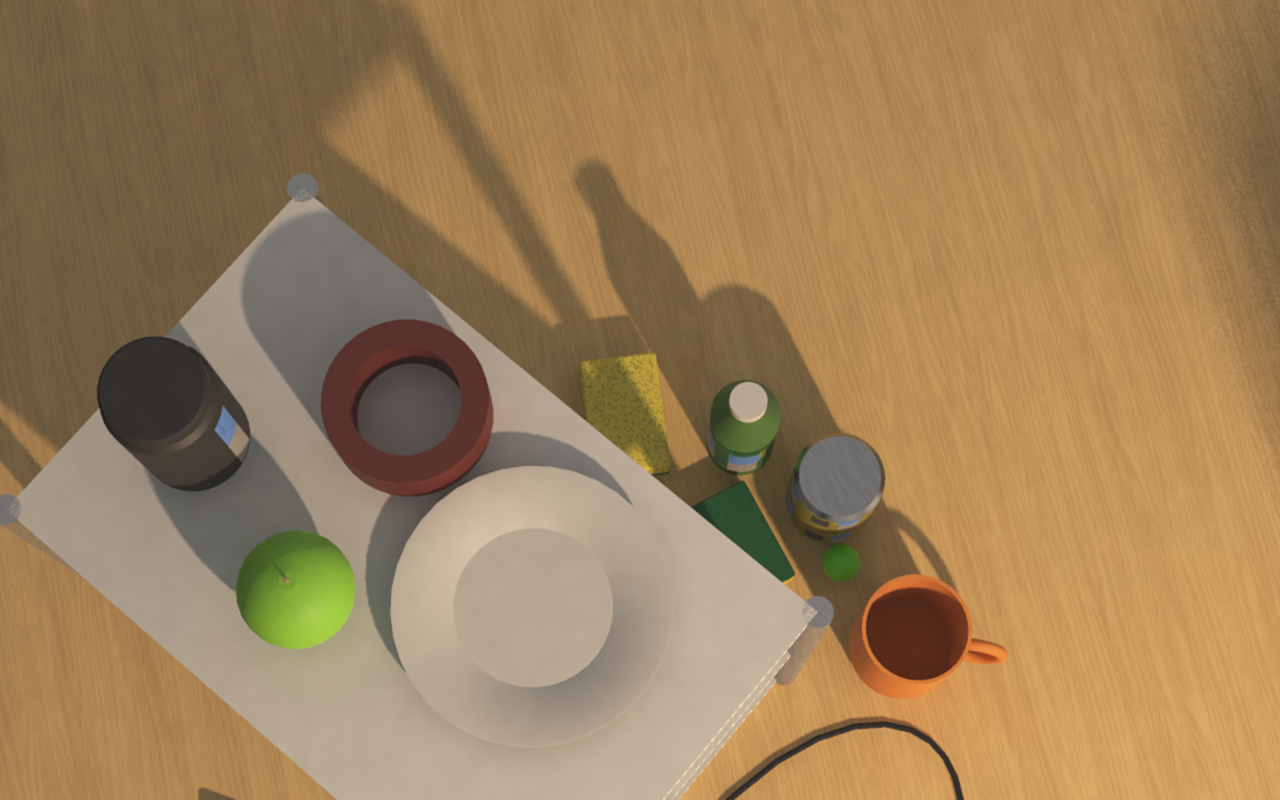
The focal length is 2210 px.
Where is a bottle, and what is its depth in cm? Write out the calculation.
Pixel: (743, 427)
Edges: (709, 421), (776, 434)
Size in the image = √((776 − 709)² + (434 − 421)²) = 68 px
True size ≈ 5.5 cm
Depth = focal length × true size ÷ size in the image = 2210 × 5.5 ÷ 68 = 178.8 cm
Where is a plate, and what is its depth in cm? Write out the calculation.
Pixel: (532, 606)
Edges: (391, 607), (673, 607)
Size in the image = 673 − 391 = 282 px
True size ≈ 19.0 cm
Depth = focal length × true size ÷ size in the image = 2210 × 19.0 ÷ 282 = 148.9 cm
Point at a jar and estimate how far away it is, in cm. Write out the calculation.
Pixel: (173, 413)
Edges: (133, 454), (215, 372)
Size in the image = √((215 − 133)² + (454 − 372)²) = 116 px
True size ≈ 7.3 cm
Depth = focal length × true size ÷ size in the image = 2210 × 7.3 ÷ 116 = 139.1 cm
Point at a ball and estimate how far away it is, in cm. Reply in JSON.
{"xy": [841, 562], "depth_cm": 184.3}
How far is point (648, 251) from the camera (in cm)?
193.9
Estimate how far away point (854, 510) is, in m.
1.774
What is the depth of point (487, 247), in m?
1.940
